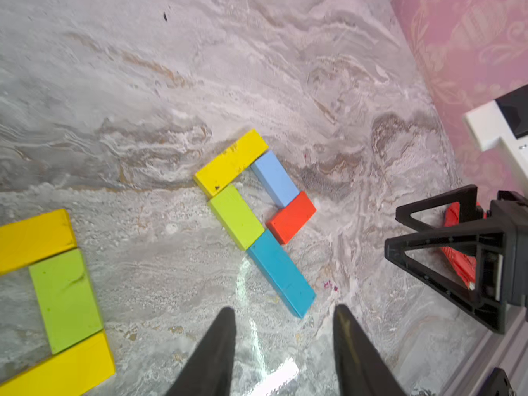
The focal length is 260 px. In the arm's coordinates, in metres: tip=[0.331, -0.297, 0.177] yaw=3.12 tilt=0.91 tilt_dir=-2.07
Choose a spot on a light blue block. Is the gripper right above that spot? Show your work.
Light blue block: pixel (268, 255)
Spot straight below the gripper: (187, 281)
Gap right in the picture: about 0.078 m
Gap up in the picture: about 0.022 m
Picture right, in the arm's axes = (cos(yaw), sin(yaw)) = (cos(3.12), sin(3.12)) = (-1.000, 0.022)
Picture up, in the arm's axes = (-sin(yaw), cos(yaw)) = (-0.022, -1.000)
Move = gap right * picture right + gap up * picture up = 0.078 * (-1.000, 0.022) + 0.022 * (-0.022, -1.000) = (-0.078, -0.020) m
Target = tip + move = (0.331, -0.297) + (-0.078, -0.020) = (0.253, -0.317) m
Length of the move = sqrt((-0.078)^2 + (-0.020)^2) = 0.081 m
Lined up (within 0.02 m)? 0.081 >= 0.02, so no
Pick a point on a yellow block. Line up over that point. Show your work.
Yellow block: pixel (44, 237)
Spot straight below the gripper: (187, 281)
Gap right in the picture: about -0.107 m
Gap up in the picture: about 0.034 m
Picture right, in the arm's axes = (cos(yaw), sin(yaw)) = (cos(3.12), sin(3.12)) = (-1.000, 0.022)
Picture up, in the arm's axes = (-sin(yaw), cos(yaw)) = (-0.022, -1.000)
Move = gap right * picture right + gap up * picture up = -0.107 * (-1.000, 0.022) + 0.034 * (-0.022, -1.000) = (0.106, -0.036) m
Target = tip + move = (0.331, -0.297) + (0.106, -0.036) = (0.437, -0.333) m
Length of the move = sqrt(0.106^2 + (-0.036)^2) = 0.112 m
Lined up before moving (within 0.02 m)? 0.112 >= 0.02, so no
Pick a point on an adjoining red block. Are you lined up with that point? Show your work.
Adjoining red block: pixel (286, 223)
Spot straight below the gripper: (187, 281)
Gap right in the picture: about 0.100 m
Gap up in the picture: about 0.055 m
Picture right, in the arm's axes = (cos(yaw), sin(yaw)) = (cos(3.12), sin(3.12)) = (-1.000, 0.022)
Picture up, in the arm's axes = (-sin(yaw), cos(yaw)) = (-0.022, -1.000)
Move = gap right * picture right + gap up * picture up = 0.100 * (-1.000, 0.022) + 0.055 * (-0.022, -1.000) = (-0.101, -0.053) m
Target = tip + move = (0.331, -0.297) + (-0.101, -0.053) = (0.230, -0.350) m
Length of the move = sqrt((-0.101)^2 + (-0.053)^2) = 0.114 m
Lined up (within 0.02 m)? 0.114 >= 0.02, so no
